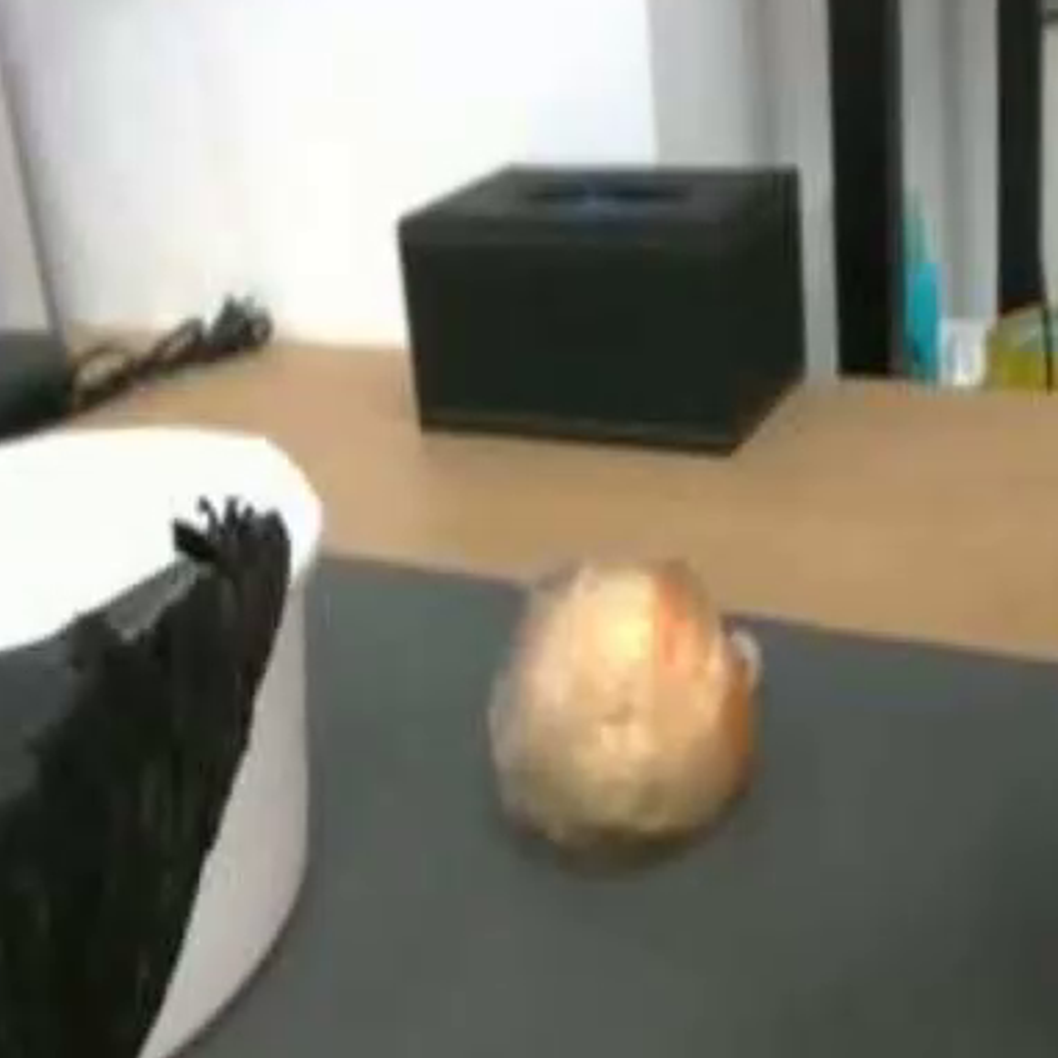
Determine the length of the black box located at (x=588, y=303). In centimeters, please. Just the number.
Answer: 22.4
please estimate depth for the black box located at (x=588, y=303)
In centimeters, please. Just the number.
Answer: 72.2
